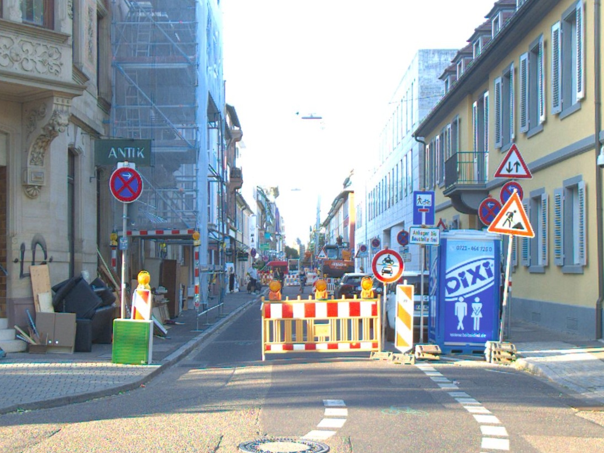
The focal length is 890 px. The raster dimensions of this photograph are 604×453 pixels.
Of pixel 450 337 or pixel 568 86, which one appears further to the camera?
pixel 568 86

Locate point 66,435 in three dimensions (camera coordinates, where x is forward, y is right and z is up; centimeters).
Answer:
(833, -224, -189)

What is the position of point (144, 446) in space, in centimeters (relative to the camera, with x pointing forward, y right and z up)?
(758, -137, -181)

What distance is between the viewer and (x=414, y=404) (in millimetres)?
10362

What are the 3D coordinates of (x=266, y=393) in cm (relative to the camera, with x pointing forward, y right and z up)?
(1117, -45, -201)

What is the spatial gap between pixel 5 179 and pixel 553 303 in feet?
44.5

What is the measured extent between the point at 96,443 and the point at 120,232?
1444cm

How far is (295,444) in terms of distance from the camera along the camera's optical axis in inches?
305

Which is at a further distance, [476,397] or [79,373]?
[79,373]

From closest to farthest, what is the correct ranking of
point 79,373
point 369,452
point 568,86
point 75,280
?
point 369,452 → point 79,373 → point 75,280 → point 568,86

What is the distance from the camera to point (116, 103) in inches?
877

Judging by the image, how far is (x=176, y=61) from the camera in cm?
2230

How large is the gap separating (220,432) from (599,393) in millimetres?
5839

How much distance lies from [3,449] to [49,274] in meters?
9.31

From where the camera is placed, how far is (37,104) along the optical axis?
638 inches

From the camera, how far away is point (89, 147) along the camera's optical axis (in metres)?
20.0

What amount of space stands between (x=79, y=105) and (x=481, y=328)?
9.56 m

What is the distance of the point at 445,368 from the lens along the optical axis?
46.9 ft

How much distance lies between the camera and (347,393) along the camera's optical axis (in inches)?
439

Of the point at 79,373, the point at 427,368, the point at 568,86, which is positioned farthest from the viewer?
the point at 568,86

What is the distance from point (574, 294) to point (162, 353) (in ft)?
33.0

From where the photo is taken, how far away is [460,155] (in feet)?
113

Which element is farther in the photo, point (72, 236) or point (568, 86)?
point (568, 86)
